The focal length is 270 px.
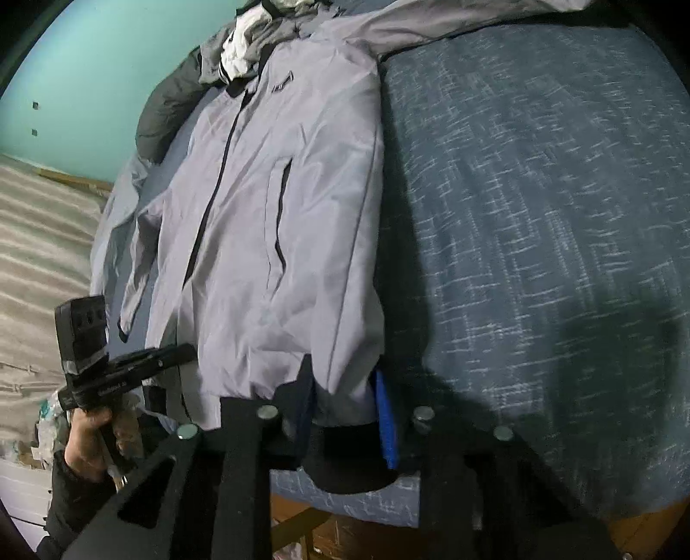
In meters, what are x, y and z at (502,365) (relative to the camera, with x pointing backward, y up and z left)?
(-0.096, -0.030, -0.067)

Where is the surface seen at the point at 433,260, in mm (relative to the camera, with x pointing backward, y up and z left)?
(-129, 18, -45)

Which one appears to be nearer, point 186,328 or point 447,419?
point 447,419

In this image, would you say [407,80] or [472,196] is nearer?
[472,196]

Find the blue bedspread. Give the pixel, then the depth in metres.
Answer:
(538, 215), 0.096 metres

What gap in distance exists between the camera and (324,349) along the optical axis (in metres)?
0.107

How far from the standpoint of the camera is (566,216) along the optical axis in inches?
3.42

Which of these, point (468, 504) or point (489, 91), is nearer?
point (468, 504)

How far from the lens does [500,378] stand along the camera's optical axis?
0.313ft

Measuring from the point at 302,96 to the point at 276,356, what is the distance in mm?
274

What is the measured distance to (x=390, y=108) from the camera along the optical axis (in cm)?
18.2

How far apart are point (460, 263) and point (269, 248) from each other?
0.137 metres

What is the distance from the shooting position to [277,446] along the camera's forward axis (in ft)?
0.216

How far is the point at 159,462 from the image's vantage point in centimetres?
4.9

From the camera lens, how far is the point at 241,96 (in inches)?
15.05

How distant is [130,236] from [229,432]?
125.3 cm

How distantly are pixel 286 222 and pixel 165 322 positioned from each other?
279mm

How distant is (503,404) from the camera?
0.091 m

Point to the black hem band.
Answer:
(345, 469)
